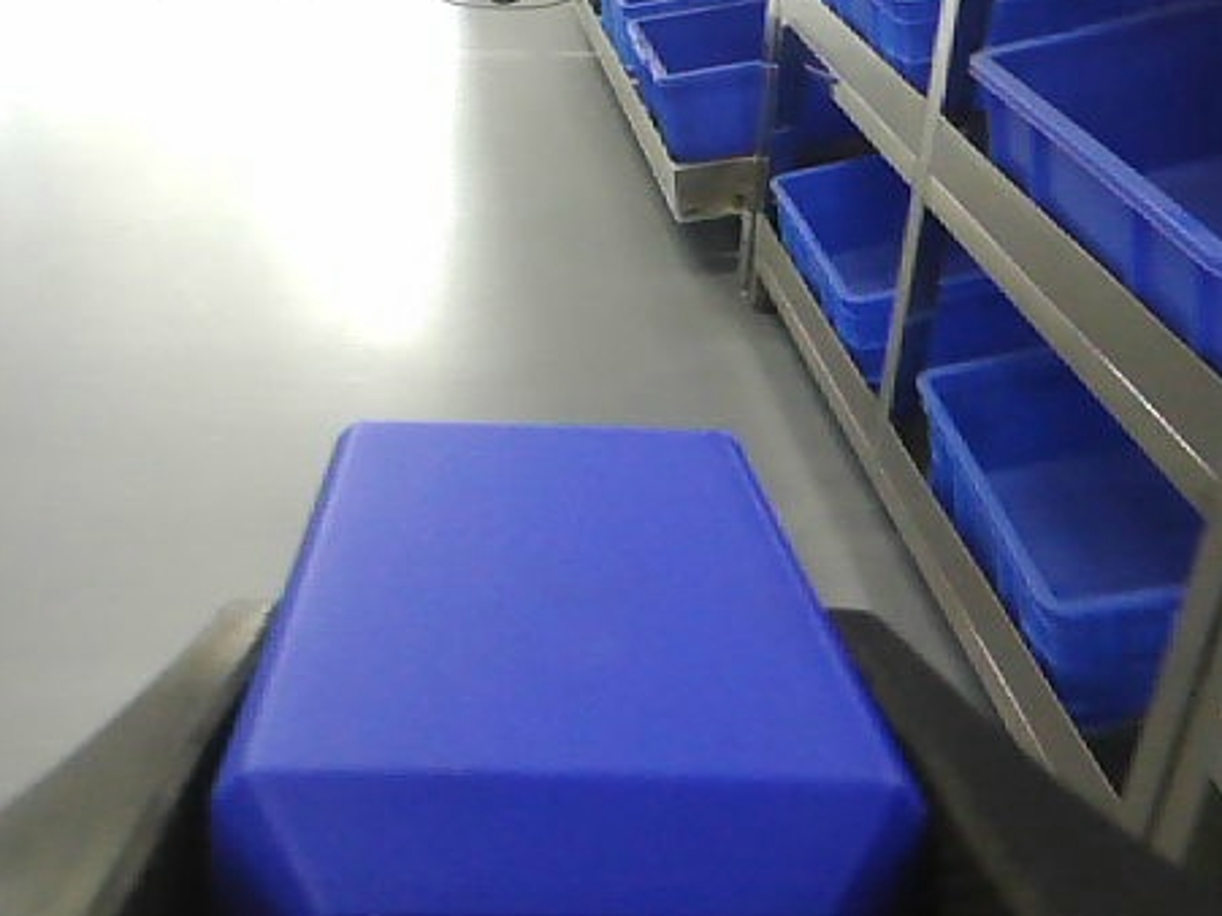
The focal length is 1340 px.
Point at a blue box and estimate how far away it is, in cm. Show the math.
Position in the image: (567, 779)
Edges: (231, 742), (893, 746)
Apparent size = √((893 - 231)² + (746 - 742)²) = 662 px
Physical size ≈ 4.4 cm
Depth = focal length × physical size / apparent size = 1340 × 4.4 / 662 = 8.9 cm
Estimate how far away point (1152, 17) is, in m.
1.279
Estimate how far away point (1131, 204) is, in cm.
102.7
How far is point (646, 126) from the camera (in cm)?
248.9
